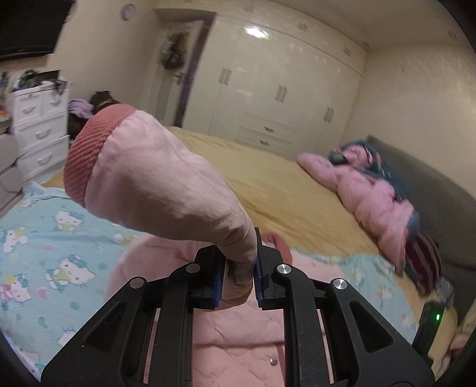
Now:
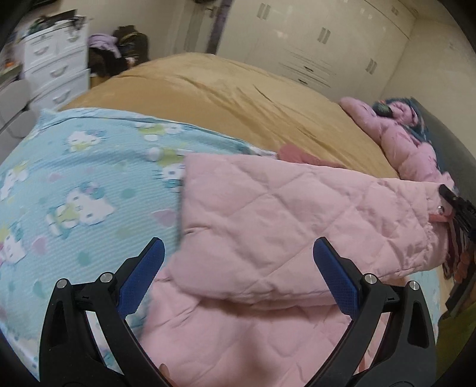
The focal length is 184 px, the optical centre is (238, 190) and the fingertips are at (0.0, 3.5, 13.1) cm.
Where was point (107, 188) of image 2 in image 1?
[88, 261]
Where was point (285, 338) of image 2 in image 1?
[207, 365]
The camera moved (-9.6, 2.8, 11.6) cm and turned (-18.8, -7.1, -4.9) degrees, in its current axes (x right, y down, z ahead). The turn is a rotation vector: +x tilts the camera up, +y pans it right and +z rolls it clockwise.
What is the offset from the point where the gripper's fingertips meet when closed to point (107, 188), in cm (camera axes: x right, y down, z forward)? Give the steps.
Same point in image 1: (88, 261)
Lens distortion: too large to triangulate
Estimated depth ≈ 22.9 cm
Right of the camera ≈ -19.9 cm
Down from the camera ≈ -0.3 cm
From the fingertips = (right, down, depth) − fingertips = (-19.9, -0.3, 22.9) − (0.0, 3.5, 13.1) = (-19.9, -3.8, 9.8) cm
Between the fingers? no
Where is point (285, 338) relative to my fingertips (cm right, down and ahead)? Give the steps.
Same point in image 1: (207, 365)
Lens distortion: too large to triangulate
Estimated depth ≈ 15.1 cm
Right of the camera ≈ 5.3 cm
Down from the camera ≈ 16.7 cm
From the fingertips = (right, down, depth) − fingertips = (5.3, 16.7, 15.1) − (0.0, 3.5, 13.1) = (5.3, 13.2, 2.0) cm
Between the fingers? no
